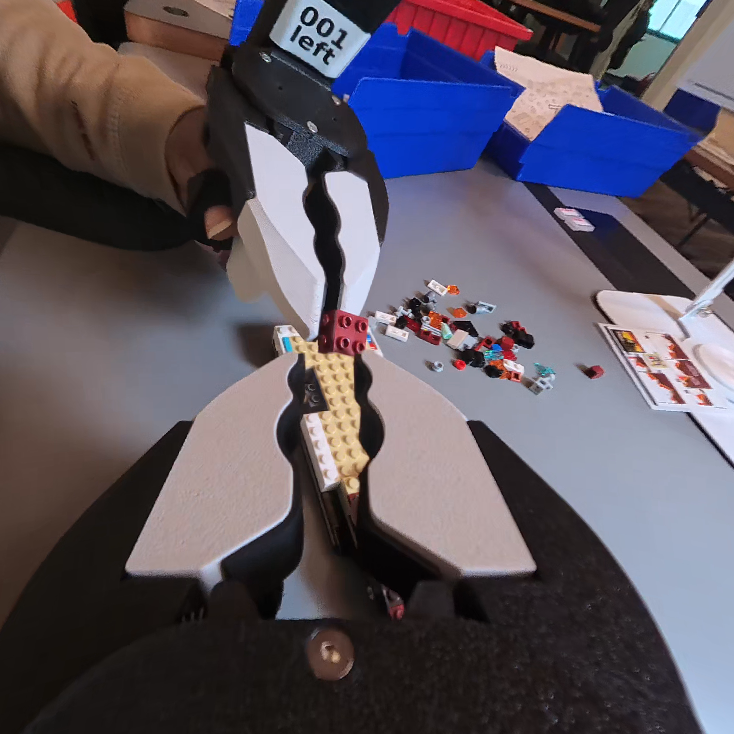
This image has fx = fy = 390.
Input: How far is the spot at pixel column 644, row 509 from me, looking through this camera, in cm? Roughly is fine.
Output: 26 cm.
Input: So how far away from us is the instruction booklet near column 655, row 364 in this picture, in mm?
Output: 376 mm.
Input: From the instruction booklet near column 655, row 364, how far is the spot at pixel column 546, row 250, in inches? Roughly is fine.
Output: 7 in.
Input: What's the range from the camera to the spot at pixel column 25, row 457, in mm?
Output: 162 mm.
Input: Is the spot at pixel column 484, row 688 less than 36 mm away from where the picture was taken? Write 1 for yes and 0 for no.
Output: 0
